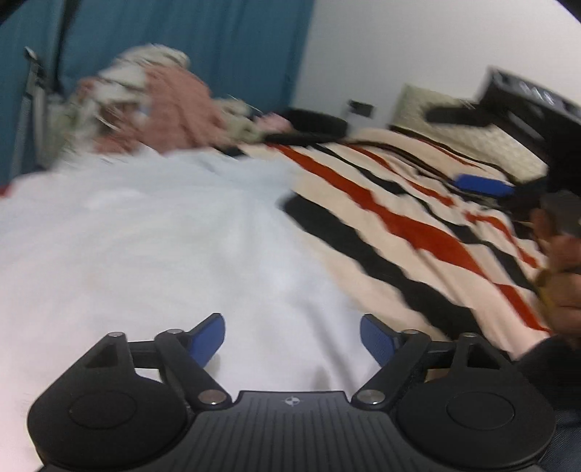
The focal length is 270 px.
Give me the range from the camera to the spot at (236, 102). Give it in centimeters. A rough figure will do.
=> 161 cm
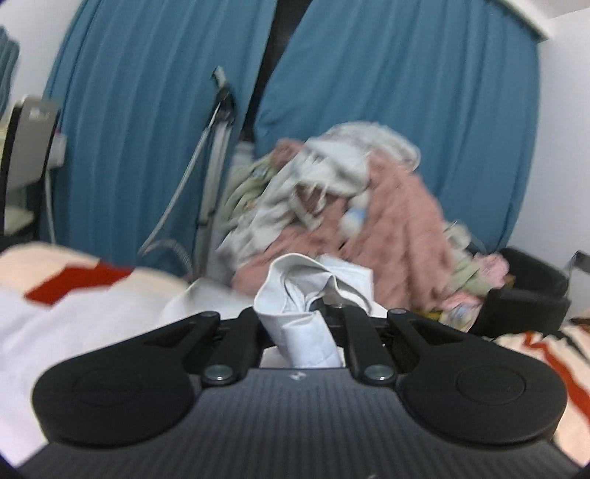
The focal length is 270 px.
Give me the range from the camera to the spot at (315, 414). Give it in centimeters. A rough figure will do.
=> 5 cm
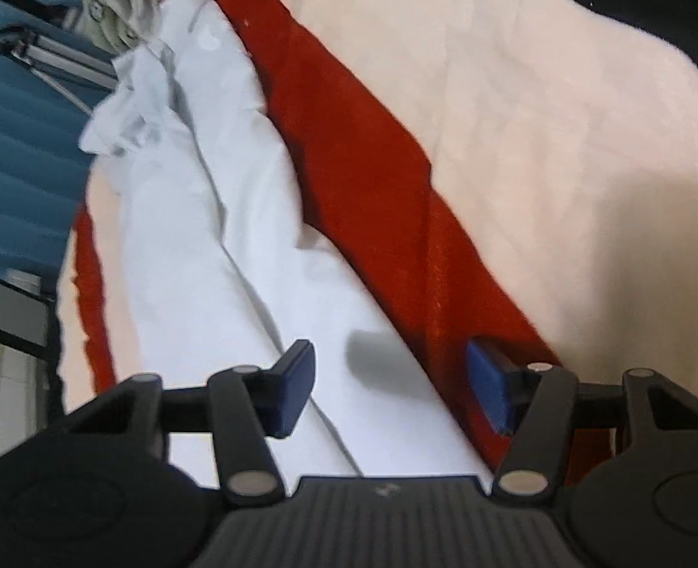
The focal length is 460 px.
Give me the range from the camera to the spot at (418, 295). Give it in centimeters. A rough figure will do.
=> 20 cm
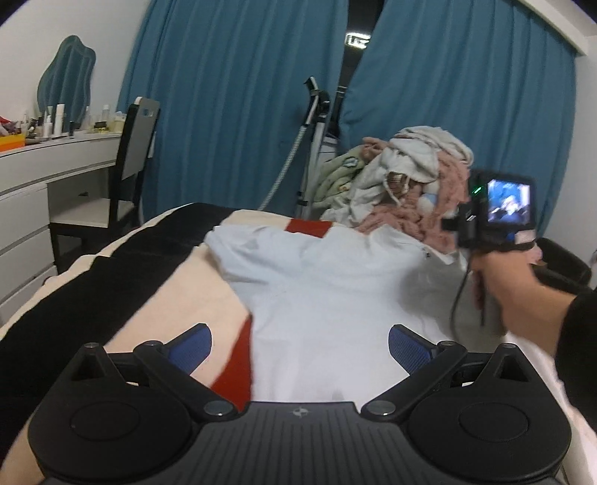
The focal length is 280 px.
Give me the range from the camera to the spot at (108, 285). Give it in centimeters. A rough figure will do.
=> 28 cm
